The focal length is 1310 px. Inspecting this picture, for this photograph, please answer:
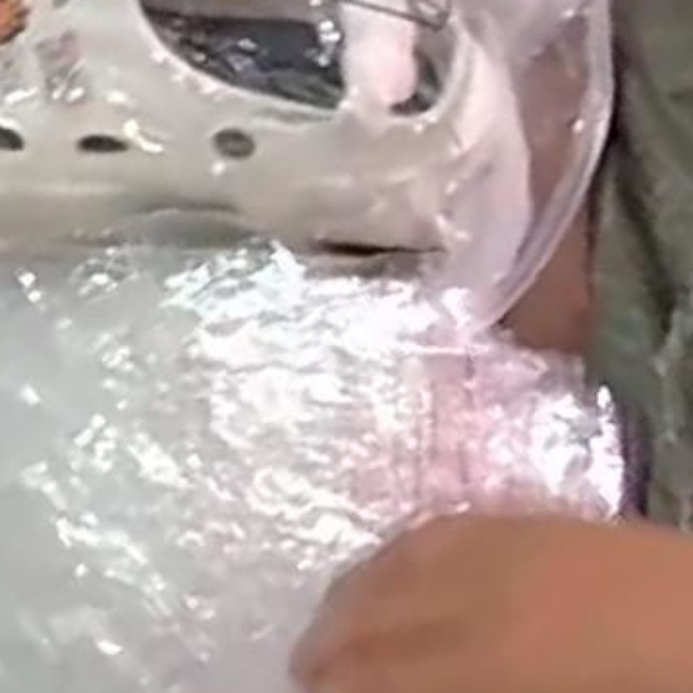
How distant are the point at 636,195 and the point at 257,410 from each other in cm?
28.0

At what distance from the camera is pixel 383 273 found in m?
0.497

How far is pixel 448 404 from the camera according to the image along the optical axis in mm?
471

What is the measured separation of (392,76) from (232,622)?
7.77 inches

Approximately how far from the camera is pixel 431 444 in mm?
464

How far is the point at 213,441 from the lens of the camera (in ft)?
1.502

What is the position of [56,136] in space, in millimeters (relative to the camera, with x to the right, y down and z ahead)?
(-109, -80, 501)

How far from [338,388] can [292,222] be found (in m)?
0.083

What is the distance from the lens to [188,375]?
1.528 ft

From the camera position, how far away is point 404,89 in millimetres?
470

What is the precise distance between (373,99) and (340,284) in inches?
2.73

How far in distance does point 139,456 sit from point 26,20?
171 mm

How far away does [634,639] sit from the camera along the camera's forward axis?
0.374 m

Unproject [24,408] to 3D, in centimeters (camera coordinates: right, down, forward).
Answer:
(-11.1, 2.1, 46.4)

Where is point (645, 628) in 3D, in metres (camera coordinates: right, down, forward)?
(0.086, 0.081, 0.374)

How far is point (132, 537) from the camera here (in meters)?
0.452

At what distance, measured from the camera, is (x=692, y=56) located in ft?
2.419
